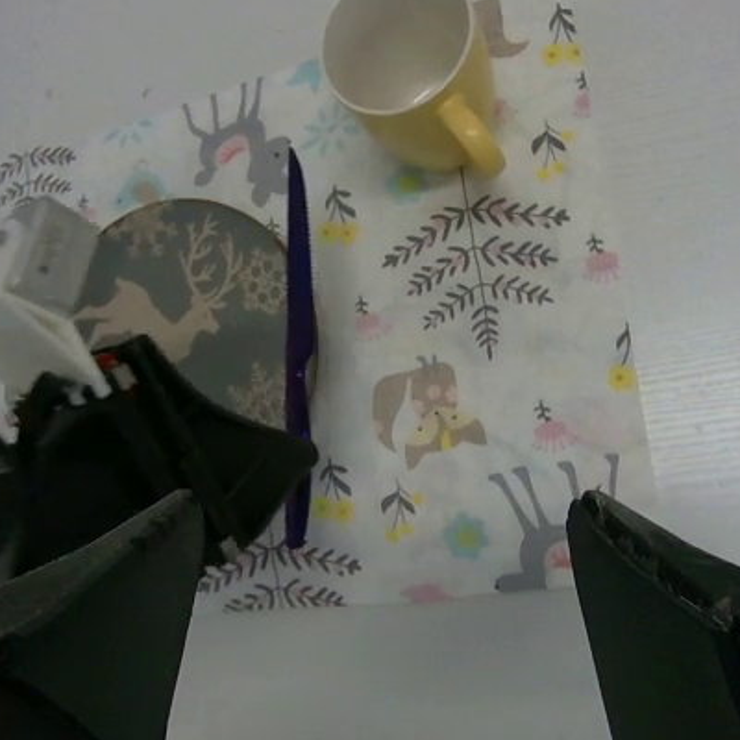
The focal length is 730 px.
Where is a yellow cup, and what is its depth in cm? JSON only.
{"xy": [407, 65], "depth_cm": 40.8}
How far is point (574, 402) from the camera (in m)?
0.402
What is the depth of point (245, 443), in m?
0.330
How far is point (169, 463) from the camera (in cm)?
28.7
